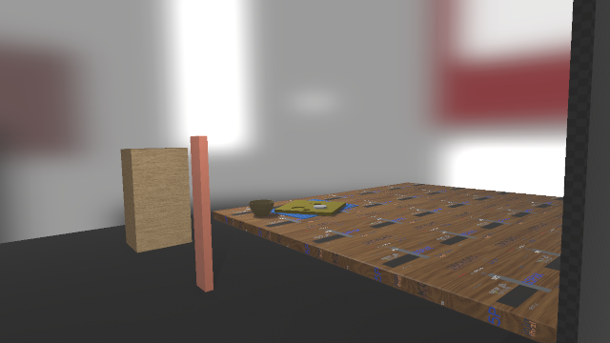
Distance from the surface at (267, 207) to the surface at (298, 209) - 13 centimetres
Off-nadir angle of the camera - 85°
